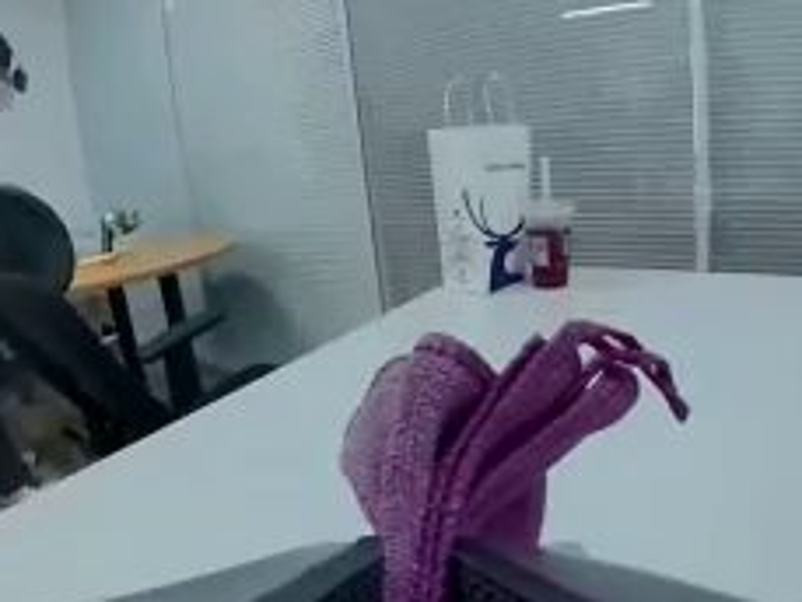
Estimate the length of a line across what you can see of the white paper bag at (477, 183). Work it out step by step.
Physical span ~ 16.3 cm
Opposite edges: (432, 183), (527, 183)
Apparent span = 527 - 432 = 95 px
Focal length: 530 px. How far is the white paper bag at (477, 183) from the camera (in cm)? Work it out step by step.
Distance = focal length * physical span / apparent span = 530 * 16.3 / 95 = 90.9 cm
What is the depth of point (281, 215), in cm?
214.9
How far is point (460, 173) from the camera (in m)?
0.865
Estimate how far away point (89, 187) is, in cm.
308.7
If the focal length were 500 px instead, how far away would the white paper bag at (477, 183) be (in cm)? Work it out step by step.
Distance = focal length * physical span / apparent span = 500 * 16.3 / 95 = 85.8 cm
